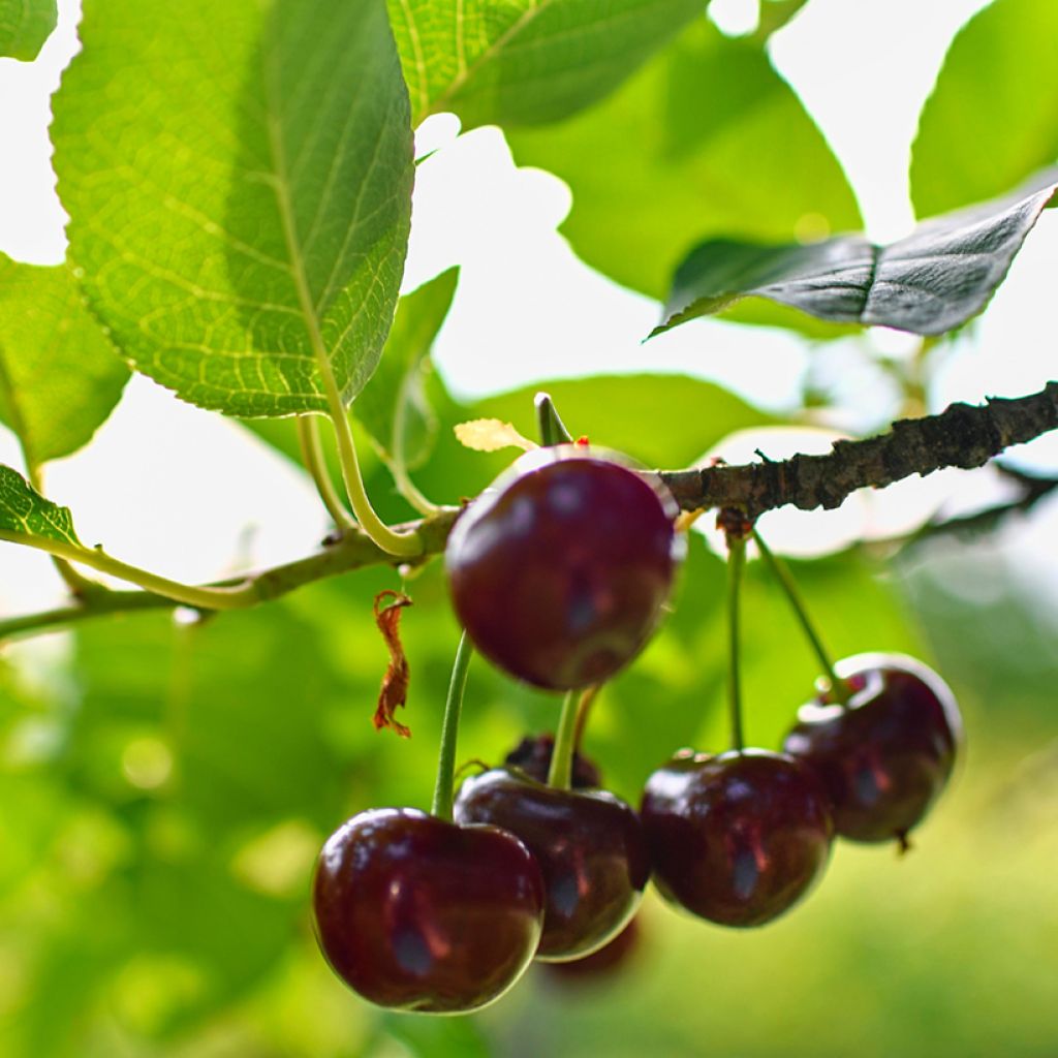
What distance separates the cherry stem seen at (734, 636) from the camera?
Answer:
Along the camera's viewing axis, the cherry stem seen at (734, 636) is 19.5 cm out.
Depth of point (411, 23) from the viewer?
Answer:
The depth of point (411, 23) is 18.2 cm.
How far back from the lens is the dark red cherry seen at (563, 566)?
Answer:
The camera is separated from the dark red cherry seen at (563, 566) by 13.0 cm.
The curled dry leaf seen at (396, 662) from the cherry stem seen at (734, 636), distance?
Answer:
The estimated distance from the cherry stem seen at (734, 636) to the curled dry leaf seen at (396, 662) is 4.5 cm.
Please give distance of the cluster of cherries seen at (553, 810) from the dark red cherry seen at (563, 566).
Answer:
Going straight from the cluster of cherries seen at (553, 810) to the dark red cherry seen at (563, 566) covers 4.7 cm.
how far past the cluster of cherries seen at (553, 810) is point (971, 69), depth-wise
Answer:
The camera's distance to point (971, 69) is greater than its distance to the cluster of cherries seen at (553, 810) by 8.8 cm.
Would you say point (111, 374) is behind the curled dry leaf seen at (396, 662), depth-wise, from the camera's view? Yes or no?
Answer:
yes
Work out how far point (971, 69) is from point (1013, 31).
Answer:
The distance separating point (971, 69) and point (1013, 31) is roughly 0.8 cm.
